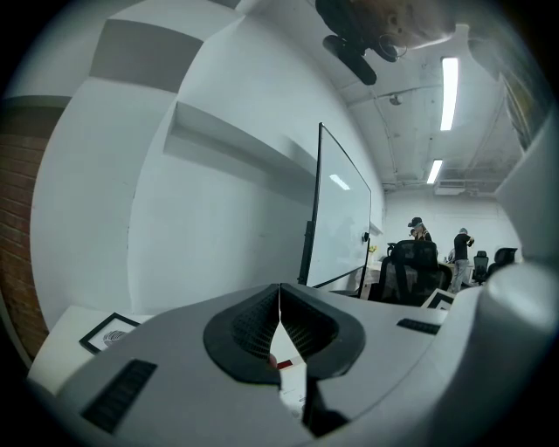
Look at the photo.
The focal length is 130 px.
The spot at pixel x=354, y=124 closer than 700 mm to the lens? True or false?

False.

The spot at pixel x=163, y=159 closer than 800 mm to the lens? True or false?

True.

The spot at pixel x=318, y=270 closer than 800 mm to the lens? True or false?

True.

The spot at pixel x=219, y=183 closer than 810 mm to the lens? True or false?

True.

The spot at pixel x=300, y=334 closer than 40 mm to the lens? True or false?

False.

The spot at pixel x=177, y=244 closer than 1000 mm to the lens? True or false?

True.

